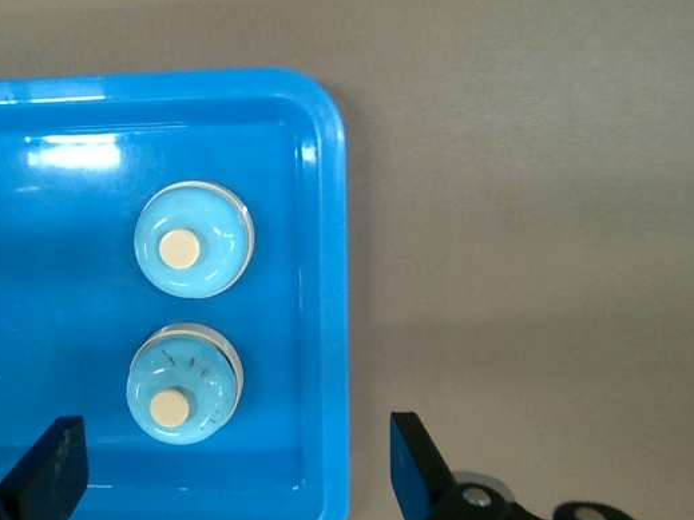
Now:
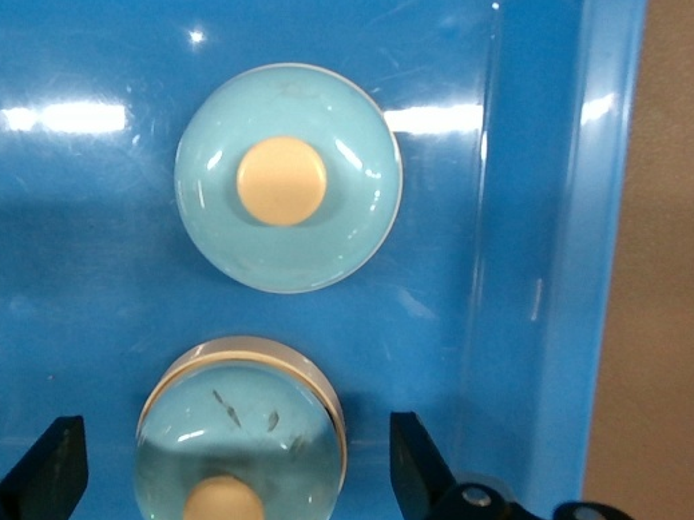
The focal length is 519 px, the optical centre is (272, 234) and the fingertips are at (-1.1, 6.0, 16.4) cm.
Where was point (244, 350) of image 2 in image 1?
[179, 329]
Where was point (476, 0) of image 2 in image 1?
[286, 135]
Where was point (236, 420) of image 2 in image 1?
[173, 363]
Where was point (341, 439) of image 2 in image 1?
[234, 370]
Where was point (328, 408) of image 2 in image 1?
[224, 353]
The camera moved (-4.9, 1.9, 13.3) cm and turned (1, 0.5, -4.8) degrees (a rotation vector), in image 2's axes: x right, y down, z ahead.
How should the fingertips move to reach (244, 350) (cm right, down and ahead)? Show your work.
Match in image 1: (179, 329)
Lens distortion: small
With the camera's turn undone = (179, 329) rotated by (-1, -0.5, 4.8) degrees = (166, 330)
Shift in x = 166 - 244 = -78 px
Pixels from centre = 166 - 272 = -106 px
Depth = (focal length * move right - pixels from centre * move ahead) / shift = (519 * (-4.9) - (-106) * 13.3) / (-78) = (-2543.1 - (-1409.8)) / (-78) = -1133.3 / (-78) = 14.5 cm
Right of the camera = (x - centre x) * depth / focal length = (244 - 272) * 14.5 / 519 = -0.8 cm
Down from the camera = (y - centre y) * depth / focal length = (350 - 234) * 14.5 / 519 = 3.2 cm
From the fingertips = (right, down, depth) - fingertips = (-0.8, 3.2, 14.5) - (-1.1, 6.0, 16.4) = (0.3, -2.8, -1.9) cm
Between the fingers? no
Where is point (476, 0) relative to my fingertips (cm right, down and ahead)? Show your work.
Match in image 1: (286, 135)
Lens distortion: small
With the camera's turn undone = (286, 135) rotated by (-1, -0.5, 4.8) degrees = (289, 146)
Shift in x = 289 - 476 = -187 px
Pixels from centre = 289 - 272 = 17 px
Depth = (focal length * move right - pixels from centre * move ahead) / shift = (519 * (-4.9) - 17 * 13.3) / (-187) = (-2543.1 - 226.1) / (-187) = -2769.2 / (-187) = 14.8 cm
Right of the camera ~ 5.9 cm
Down from the camera ~ -6.8 cm
From the fingertips = (right, down, depth) - fingertips = (5.9, -6.8, 14.8) - (-1.1, 6.0, 16.4) = (7.0, -12.8, -1.6) cm
Between the fingers? no
